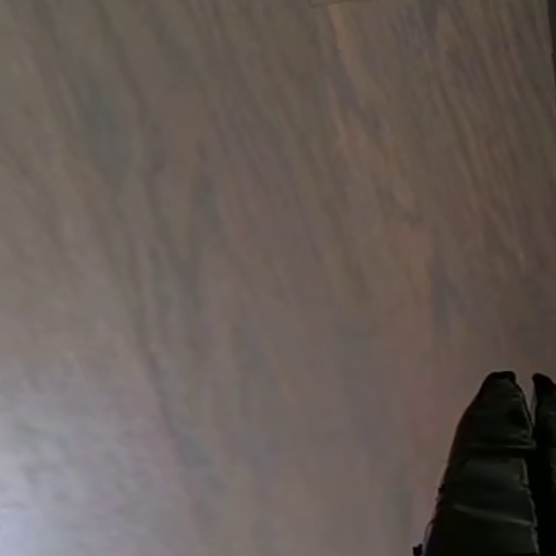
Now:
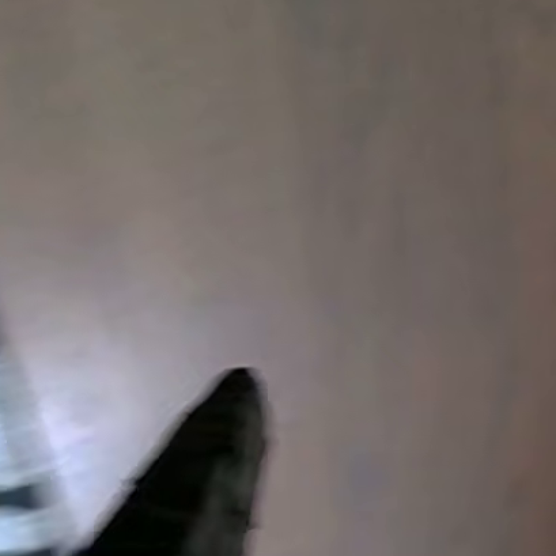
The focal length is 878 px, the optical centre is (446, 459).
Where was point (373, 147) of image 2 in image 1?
[197, 278]
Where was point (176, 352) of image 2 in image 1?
[13, 530]
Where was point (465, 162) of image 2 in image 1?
[303, 277]
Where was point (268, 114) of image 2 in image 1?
[69, 262]
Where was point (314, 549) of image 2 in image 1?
out of view
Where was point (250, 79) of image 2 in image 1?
[41, 227]
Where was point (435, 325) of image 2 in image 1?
[302, 451]
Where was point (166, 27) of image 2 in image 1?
out of view
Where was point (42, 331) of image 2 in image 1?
out of view
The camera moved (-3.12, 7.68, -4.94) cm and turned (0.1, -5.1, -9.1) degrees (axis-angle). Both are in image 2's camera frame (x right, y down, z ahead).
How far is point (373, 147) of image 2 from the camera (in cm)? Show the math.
In image 1: (197, 278)
Lens distortion: small
With the camera's turn undone = (197, 278) rotated by (-0.1, 5.1, 9.1) degrees = (310, 253)
Shift in y = 253 - 147 = 106 px
Pixels from centre = 253 - 459 = -206 px
Depth = (focal length * move down - pixels from centre * move ahead) / shift = (878 * 7.68 - (-206) * (-4.94)) / 106 = (6743.04 - 1017.64) / 106 = 5725.4 / 106 = 54.0 cm
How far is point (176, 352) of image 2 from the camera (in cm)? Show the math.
In image 1: (13, 530)
Lens distortion: small
With the camera's turn undone = (13, 530) rotated by (-0.1, 5.1, 9.1) degrees = (100, 468)
Shift in y = 468 - 352 = 116 px
Pixels from centre = 468 - 459 = 9 px
Depth = (focal length * move down - pixels from centre * move ahead) / shift = (878 * 7.68 - 9 * (-4.94)) / 116 = (6743.04 - (-44.46)) / 116 = 6787.5 / 116 = 58.5 cm
